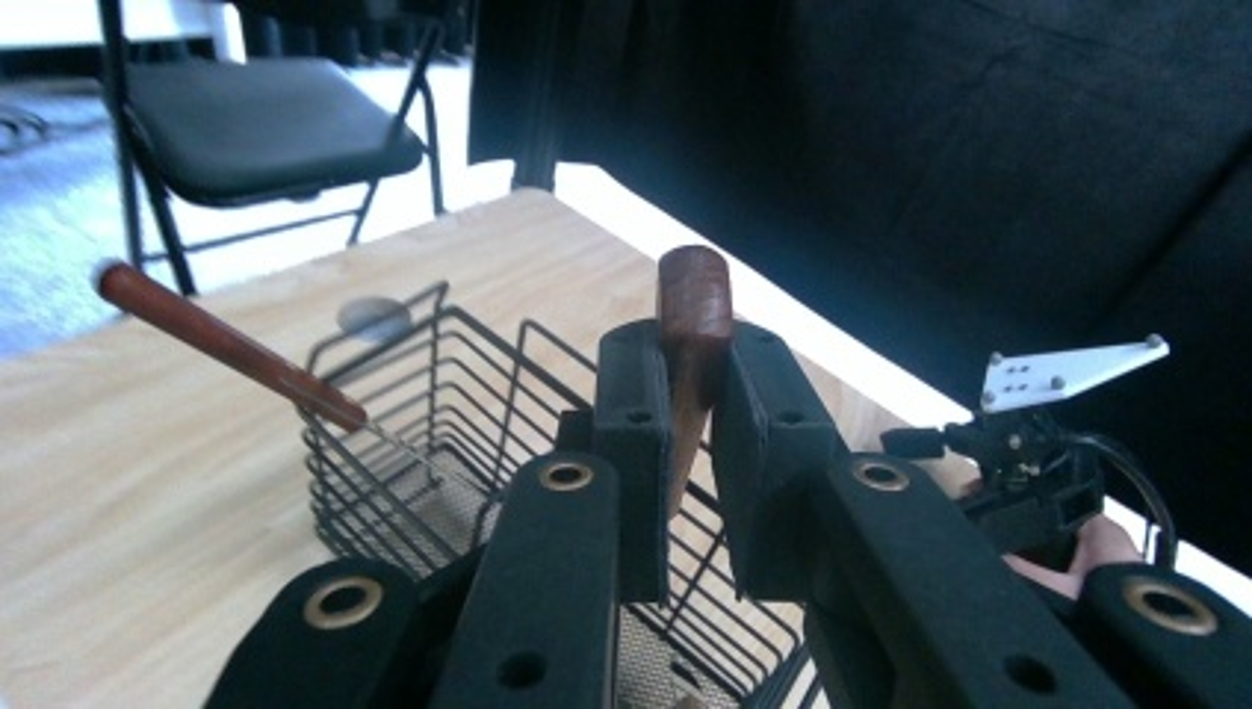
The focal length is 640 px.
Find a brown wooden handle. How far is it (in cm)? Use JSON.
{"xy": [128, 288], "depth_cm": 18.2}
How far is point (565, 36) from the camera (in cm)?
139.0
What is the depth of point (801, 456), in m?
0.076
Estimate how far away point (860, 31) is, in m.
1.133
